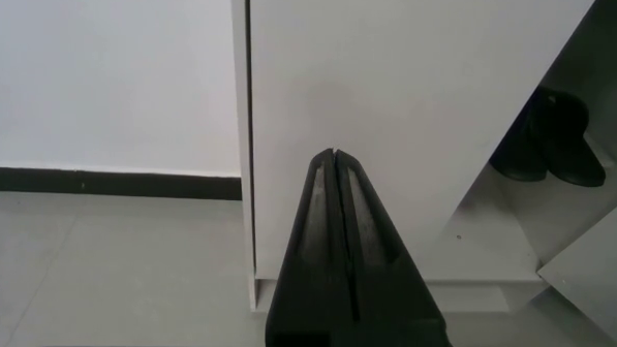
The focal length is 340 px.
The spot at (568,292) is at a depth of 494mm.
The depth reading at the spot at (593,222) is 455mm.
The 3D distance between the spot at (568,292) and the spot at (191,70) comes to 658mm.
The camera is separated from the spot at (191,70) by 532mm.
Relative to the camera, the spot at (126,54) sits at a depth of 510mm.
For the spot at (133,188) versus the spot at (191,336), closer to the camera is the spot at (191,336).
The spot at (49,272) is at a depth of 598mm.
